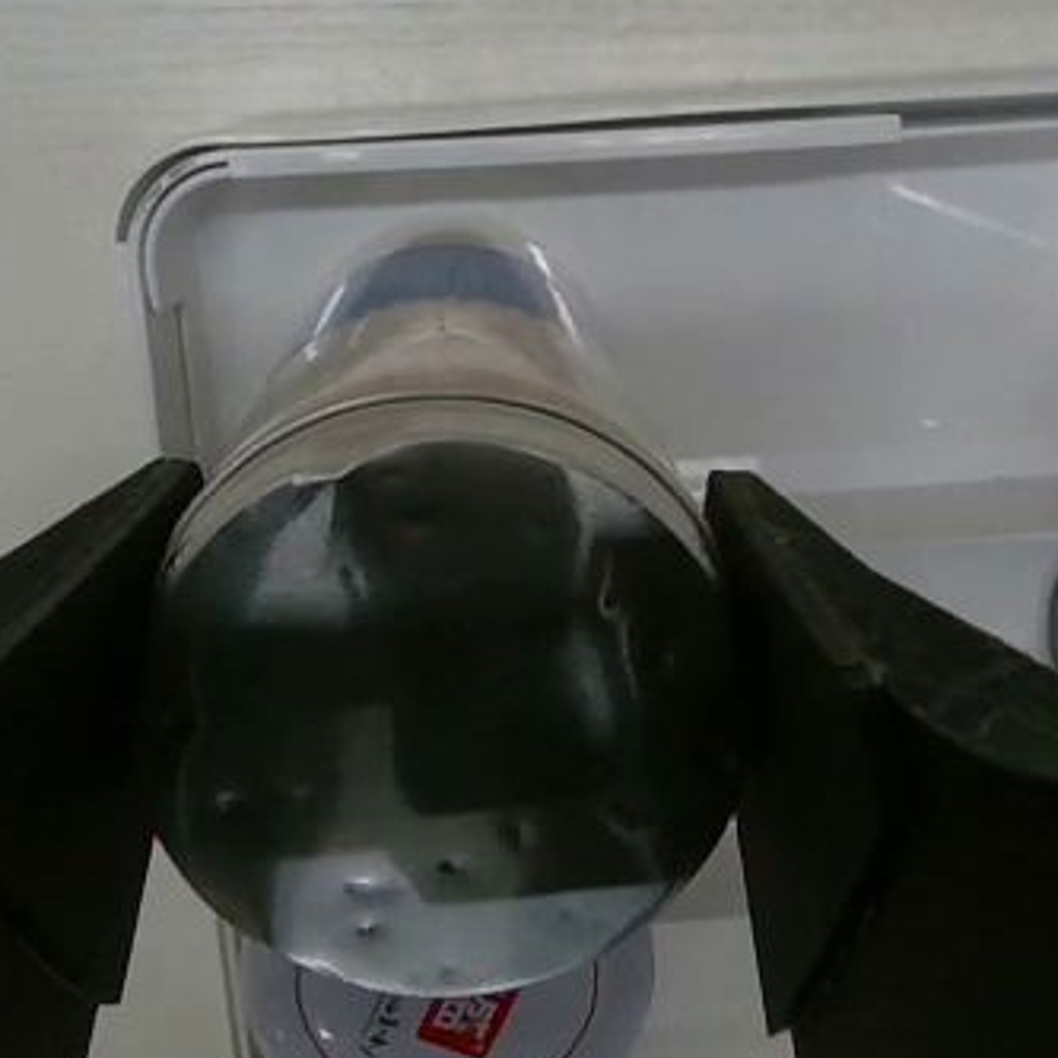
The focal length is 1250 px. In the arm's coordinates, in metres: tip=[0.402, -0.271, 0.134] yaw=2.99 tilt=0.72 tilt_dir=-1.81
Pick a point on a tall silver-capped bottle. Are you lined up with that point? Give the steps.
Tall silver-capped bottle: at (440, 678)
Going straight down, the gripper lands at: (452, 495)
Offset right in the picture ≈ -0.002 m
Offset up in the picture ≈ -0.005 m
Picture right, in the arm's axes = (cos(yaw), sin(yaw)) = (cos(2.99), sin(2.99)) = (-0.989, 0.151)
Picture up, in the arm's axes = (-sin(yaw), cos(yaw)) = (-0.151, -0.989)
Move = offset right × picture right + offset up × picture up = -0.002 × (-0.989, 0.151) + (-0.005) × (-0.151, -0.989) = (0.003, 0.005) m
Goal = tip + move = (0.402, -0.271) + (0.003, 0.005) = (0.405, -0.266) m
Length of the move = √(0.003² + 0.005²) = 0.006 m
Lined up (within 0.02 m)? 0.006 < 0.02, so yes
